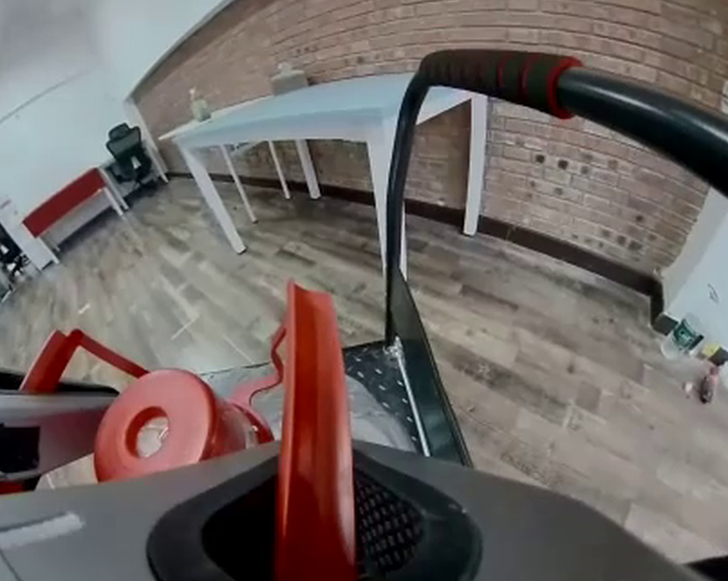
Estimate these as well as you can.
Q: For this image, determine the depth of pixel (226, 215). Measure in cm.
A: Close to 135.0 centimeters.
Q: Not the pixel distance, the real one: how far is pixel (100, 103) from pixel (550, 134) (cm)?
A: Estimated: 500.2 centimeters.
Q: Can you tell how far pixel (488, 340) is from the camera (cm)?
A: I'd say 92.0 centimeters.
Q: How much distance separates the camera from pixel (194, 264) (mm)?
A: That's 1512 millimeters.
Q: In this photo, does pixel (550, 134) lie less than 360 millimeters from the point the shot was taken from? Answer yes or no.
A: no
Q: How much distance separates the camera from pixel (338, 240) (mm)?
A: Depth: 1448 millimeters.
